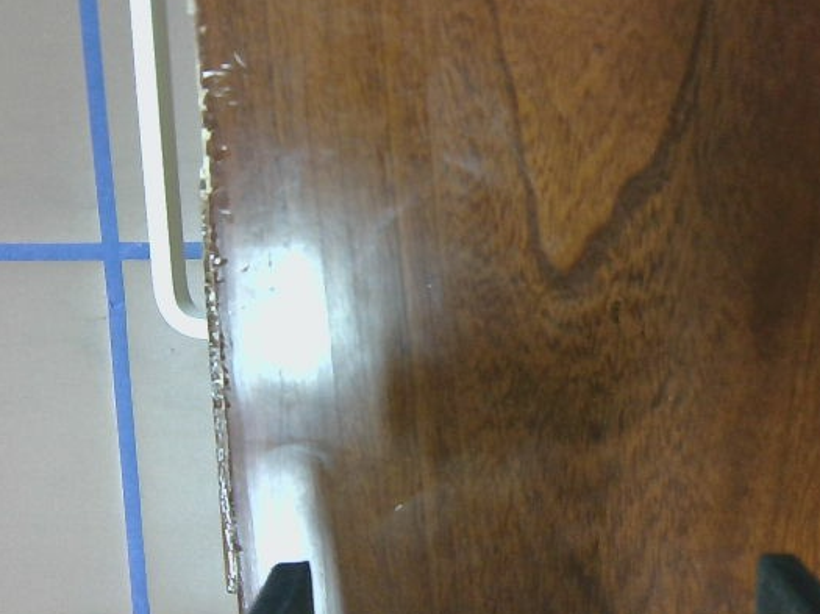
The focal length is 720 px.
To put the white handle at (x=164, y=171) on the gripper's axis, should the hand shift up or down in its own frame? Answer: up
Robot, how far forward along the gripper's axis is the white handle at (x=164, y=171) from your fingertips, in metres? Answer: 0.113m
